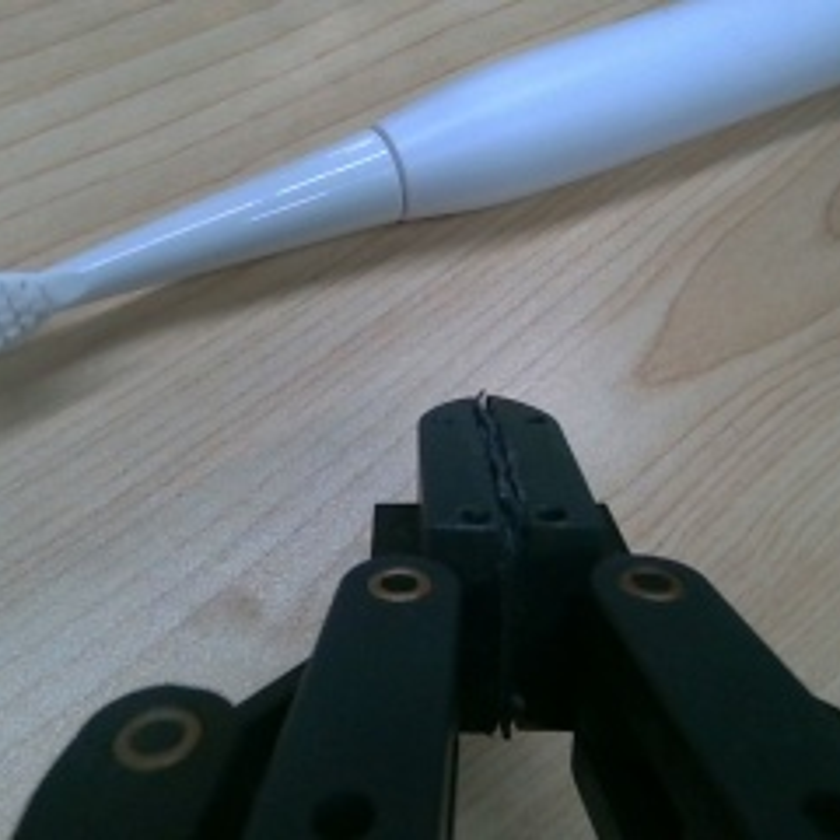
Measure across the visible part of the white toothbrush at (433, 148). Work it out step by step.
Physical size ≈ 1.9 cm
Edges: (418, 102), (454, 212)
Size in the image = √((454 − 418)² + (212 − 102)²) = 116 px
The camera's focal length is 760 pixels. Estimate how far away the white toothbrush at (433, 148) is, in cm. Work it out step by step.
Distance = focal length × physical size ÷ size in the image = 760 × 1.9 ÷ 116 = 12.4 cm
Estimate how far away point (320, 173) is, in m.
0.122
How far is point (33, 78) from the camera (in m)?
0.145
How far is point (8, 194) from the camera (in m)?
0.134
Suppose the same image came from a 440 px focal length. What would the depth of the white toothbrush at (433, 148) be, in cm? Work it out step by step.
Distance = focal length × physical size ÷ size in the image = 440 × 1.9 ÷ 116 = 7.2 cm
